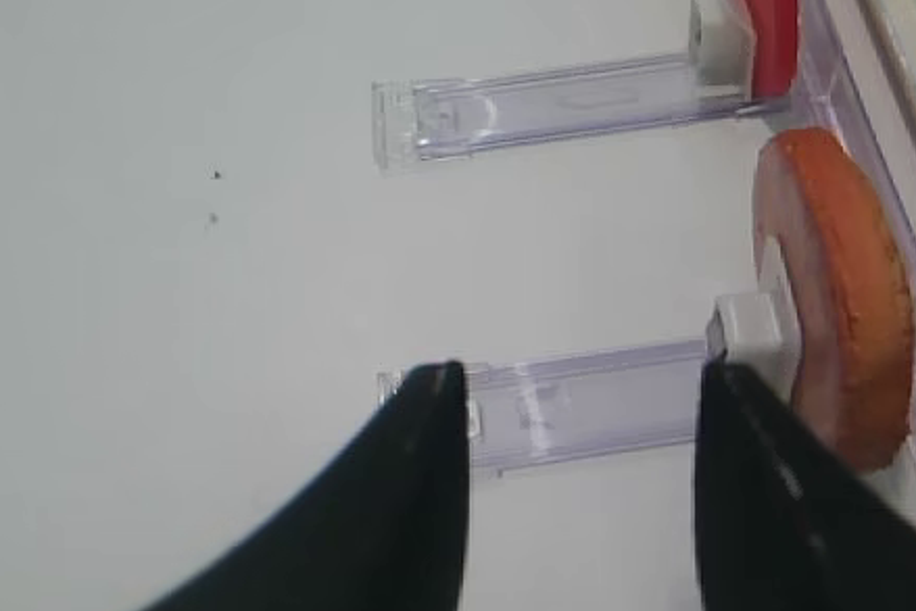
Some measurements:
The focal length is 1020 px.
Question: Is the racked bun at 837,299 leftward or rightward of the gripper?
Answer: Right.

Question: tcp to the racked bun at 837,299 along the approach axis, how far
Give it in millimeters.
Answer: 114 mm.

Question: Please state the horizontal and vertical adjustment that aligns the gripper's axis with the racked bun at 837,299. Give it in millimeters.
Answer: 63 mm right, 49 mm down.

